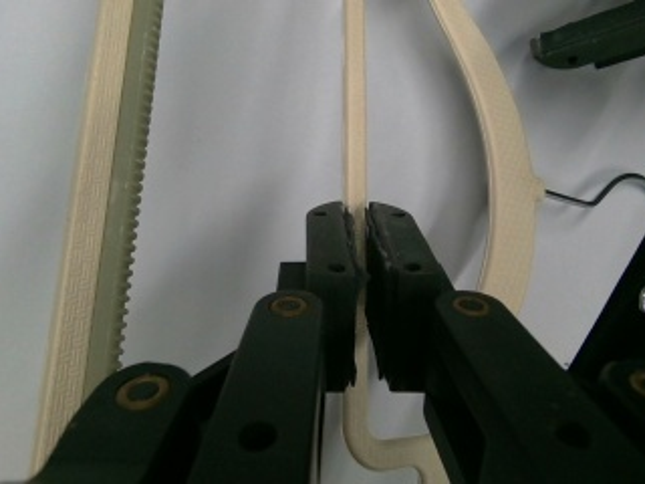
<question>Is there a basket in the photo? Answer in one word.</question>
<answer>No</answer>
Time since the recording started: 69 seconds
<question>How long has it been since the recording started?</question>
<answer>It has been 69 seconds since the recording started.</answer>
<question>How far back from the lens is the ribbed trouser bar at [107, 152]? I need it in mm.</question>
<answer>90mm</answer>
<question>Quick one: depth of the surface at [607, 192]? I need it in mm.</question>
<answer>171mm</answer>
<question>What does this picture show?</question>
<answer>A dark gripper is closed around a thin beige strip, with other beige pieces lying on a pale surface on either side.</answer>
<question>So how far is the surface at [607, 192] from the ribbed trouser bar at [107, 152]? I need it in mm.</question>
<answer>177mm</answer>
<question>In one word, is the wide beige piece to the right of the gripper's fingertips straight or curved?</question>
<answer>Curved</answer>
